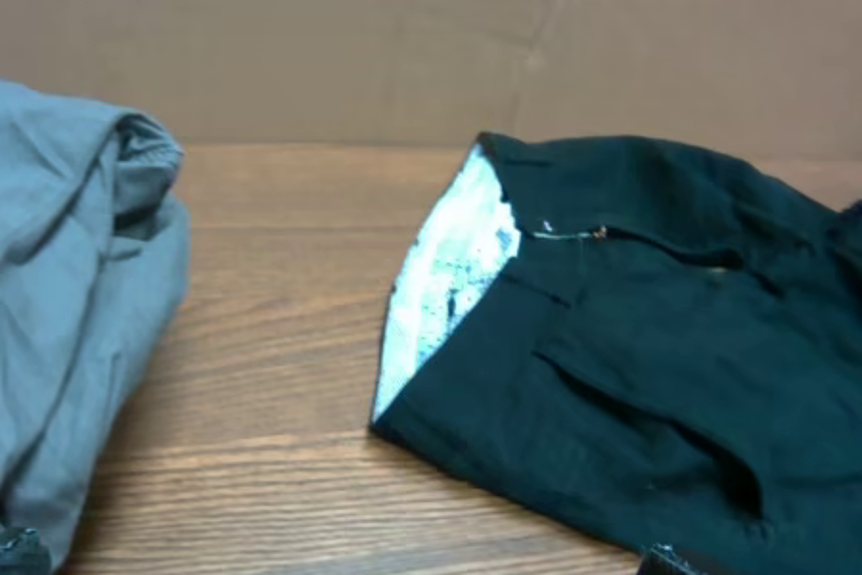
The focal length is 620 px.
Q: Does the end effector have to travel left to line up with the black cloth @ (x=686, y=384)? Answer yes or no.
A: No.
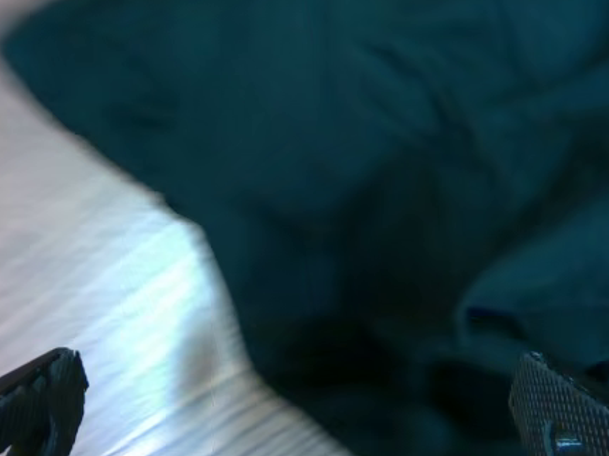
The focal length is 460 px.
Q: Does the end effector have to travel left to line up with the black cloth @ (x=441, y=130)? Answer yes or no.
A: No.
